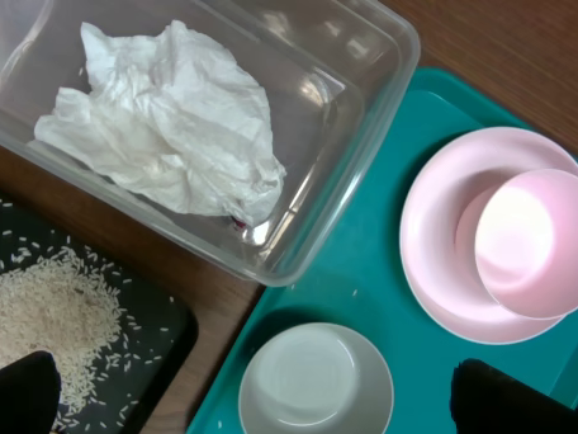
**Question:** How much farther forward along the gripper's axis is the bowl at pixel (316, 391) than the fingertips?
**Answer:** Approximately 18.8 centimetres.

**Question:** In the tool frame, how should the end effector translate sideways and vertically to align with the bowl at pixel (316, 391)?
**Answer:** Right by 5.2 centimetres; down by 21.1 centimetres.

